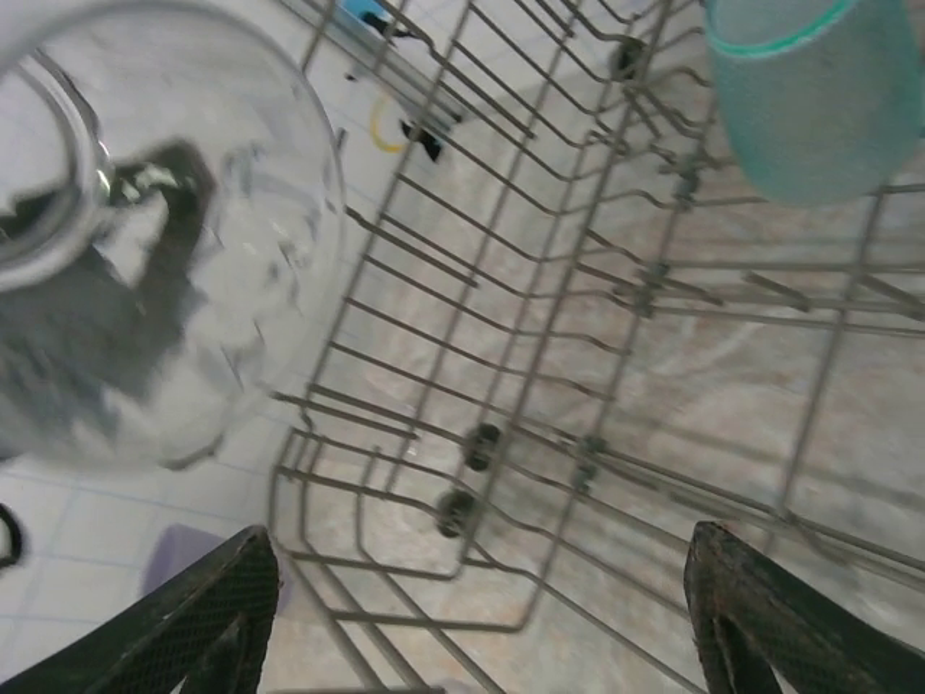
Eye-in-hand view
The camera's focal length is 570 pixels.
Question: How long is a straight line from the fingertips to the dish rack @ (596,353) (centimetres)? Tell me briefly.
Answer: Measured from the fingertips, the dish rack @ (596,353) is 31.7cm away.

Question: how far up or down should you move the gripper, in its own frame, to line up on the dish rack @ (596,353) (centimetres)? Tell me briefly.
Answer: You'd move 10.5cm down.

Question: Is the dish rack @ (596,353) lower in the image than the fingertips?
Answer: No.

